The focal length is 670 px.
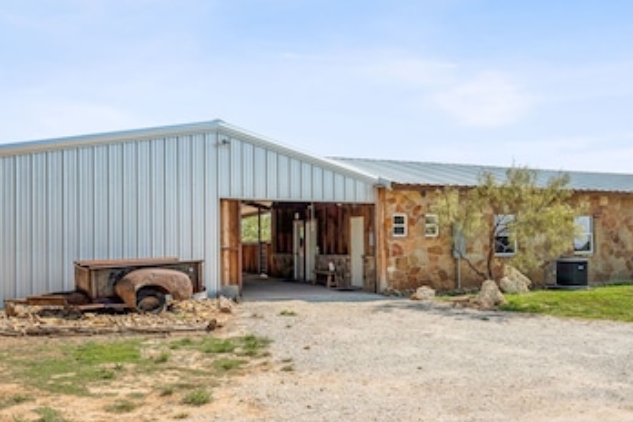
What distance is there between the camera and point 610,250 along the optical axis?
2173cm

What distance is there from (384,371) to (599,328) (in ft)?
20.1

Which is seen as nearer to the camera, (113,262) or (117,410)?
(117,410)

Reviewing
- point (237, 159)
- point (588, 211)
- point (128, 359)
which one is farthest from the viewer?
point (588, 211)

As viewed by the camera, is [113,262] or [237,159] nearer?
[113,262]

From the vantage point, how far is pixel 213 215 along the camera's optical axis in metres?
17.0

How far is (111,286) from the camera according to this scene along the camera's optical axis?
45.6 ft

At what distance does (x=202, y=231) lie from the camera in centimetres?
1683

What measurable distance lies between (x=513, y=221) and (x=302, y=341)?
868cm

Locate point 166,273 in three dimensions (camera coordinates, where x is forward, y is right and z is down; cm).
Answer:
(1419, -316, 134)

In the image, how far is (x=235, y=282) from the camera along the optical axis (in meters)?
17.4

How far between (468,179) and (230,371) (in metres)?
13.5

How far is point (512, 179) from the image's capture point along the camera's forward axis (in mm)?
17992

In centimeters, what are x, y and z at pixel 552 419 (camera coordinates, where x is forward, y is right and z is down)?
(633, 231, 204)

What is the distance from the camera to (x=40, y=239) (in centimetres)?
1555

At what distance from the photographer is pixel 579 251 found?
840 inches

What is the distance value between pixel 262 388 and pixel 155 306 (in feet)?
22.3

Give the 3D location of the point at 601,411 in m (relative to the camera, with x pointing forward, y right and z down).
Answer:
(6.58, 2.90, 2.05)

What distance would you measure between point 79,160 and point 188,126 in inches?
105

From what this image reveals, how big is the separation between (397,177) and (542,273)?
18.7 feet

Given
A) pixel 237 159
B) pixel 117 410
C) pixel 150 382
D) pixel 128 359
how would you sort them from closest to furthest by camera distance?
1. pixel 117 410
2. pixel 150 382
3. pixel 128 359
4. pixel 237 159

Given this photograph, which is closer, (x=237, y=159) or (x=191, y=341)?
(x=191, y=341)

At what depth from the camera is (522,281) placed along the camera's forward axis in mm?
18484
